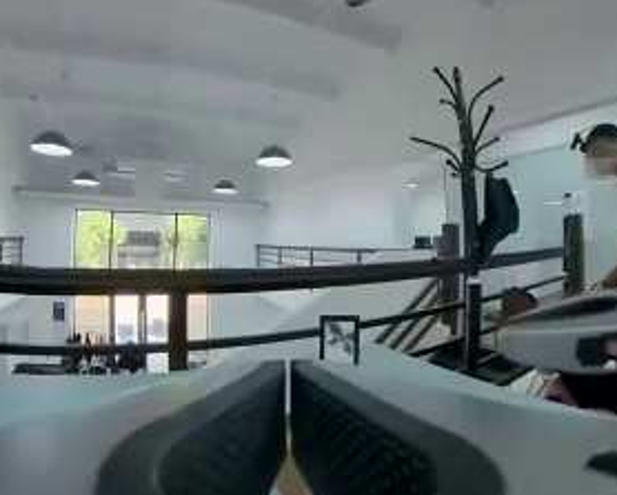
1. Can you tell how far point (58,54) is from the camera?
about 10.3 feet
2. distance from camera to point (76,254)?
about 19.4 feet
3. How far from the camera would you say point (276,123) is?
about 19.0 feet
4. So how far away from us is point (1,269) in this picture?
about 2.4 feet
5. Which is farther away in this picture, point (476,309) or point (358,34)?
point (358,34)
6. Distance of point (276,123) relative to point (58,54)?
about 12.2 feet
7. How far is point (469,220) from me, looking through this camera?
about 3.6 feet
